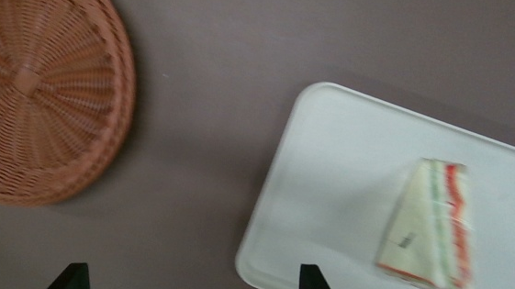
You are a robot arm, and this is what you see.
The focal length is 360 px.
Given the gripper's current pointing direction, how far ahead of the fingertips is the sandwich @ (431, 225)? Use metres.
I'd say 0.240m.
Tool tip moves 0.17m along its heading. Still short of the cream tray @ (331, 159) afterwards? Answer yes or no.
Yes
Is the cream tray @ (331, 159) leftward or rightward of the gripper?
Looks like right.
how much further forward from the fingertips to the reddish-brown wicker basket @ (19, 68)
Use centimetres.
It's 29.1cm.
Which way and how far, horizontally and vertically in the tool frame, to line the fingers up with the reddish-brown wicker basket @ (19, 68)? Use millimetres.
It's 235mm left and 111mm up.
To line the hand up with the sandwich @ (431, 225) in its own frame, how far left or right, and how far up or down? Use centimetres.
Move the gripper 25.7cm right and 7.2cm down.
